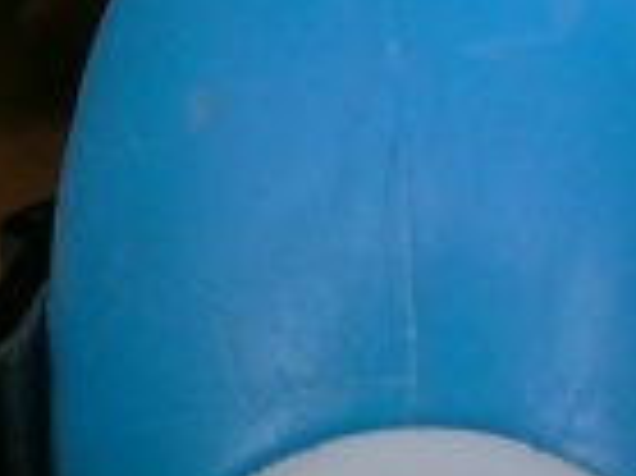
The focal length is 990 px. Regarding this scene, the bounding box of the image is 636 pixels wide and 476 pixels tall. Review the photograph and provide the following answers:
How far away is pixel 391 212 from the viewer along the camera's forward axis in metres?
0.075

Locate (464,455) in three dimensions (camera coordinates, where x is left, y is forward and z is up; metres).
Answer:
(-0.010, 0.065, -0.014)

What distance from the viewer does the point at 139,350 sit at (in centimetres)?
7.7

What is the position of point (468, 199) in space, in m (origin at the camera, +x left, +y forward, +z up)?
(-0.011, 0.075, 0.003)

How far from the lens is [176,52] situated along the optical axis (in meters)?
0.082

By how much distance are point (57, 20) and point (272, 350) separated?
0.663 ft

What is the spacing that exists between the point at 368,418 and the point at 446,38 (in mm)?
30

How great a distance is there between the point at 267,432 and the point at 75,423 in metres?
0.018

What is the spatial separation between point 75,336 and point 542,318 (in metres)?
0.037

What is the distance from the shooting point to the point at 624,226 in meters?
0.077

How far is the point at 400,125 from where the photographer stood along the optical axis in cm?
7.7

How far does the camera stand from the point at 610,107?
3.10 inches

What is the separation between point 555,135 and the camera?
7.7 centimetres

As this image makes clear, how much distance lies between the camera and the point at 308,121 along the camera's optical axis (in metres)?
0.077

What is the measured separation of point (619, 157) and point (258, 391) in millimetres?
33

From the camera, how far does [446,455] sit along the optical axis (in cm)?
6.5

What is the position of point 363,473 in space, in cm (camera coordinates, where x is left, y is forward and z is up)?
(-0.3, 6.4, -1.5)
